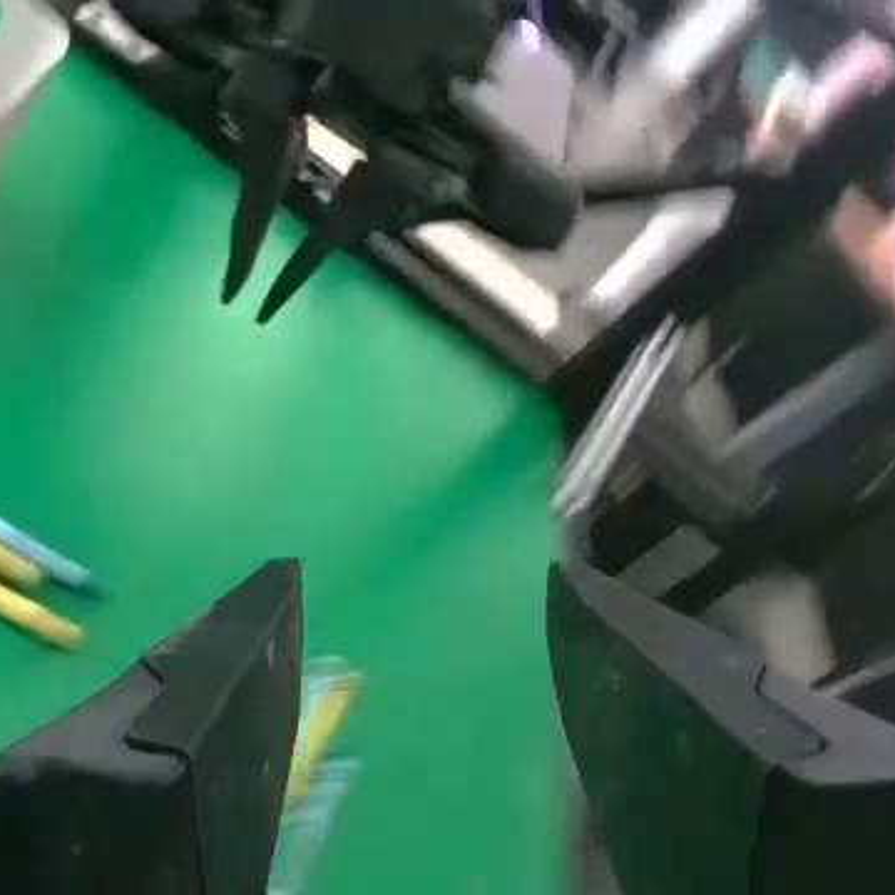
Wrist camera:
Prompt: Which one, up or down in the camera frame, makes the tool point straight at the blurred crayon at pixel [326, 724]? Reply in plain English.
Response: Down, in the image.

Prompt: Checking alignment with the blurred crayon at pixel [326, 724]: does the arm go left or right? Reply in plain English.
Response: Easy: left.

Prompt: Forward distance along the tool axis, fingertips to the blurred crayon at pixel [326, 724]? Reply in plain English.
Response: About 17.2 centimeters.

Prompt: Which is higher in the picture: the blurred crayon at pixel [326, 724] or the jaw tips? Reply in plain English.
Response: The jaw tips are higher in the picture.

